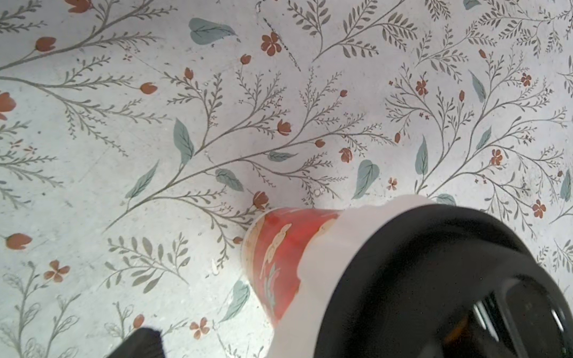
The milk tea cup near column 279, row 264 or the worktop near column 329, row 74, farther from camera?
worktop

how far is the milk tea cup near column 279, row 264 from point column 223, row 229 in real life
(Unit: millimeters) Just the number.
75

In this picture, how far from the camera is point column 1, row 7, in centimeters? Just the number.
21.3

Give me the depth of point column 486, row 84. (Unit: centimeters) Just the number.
31.2

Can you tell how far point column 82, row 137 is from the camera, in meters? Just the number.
0.227

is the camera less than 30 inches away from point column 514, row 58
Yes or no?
yes

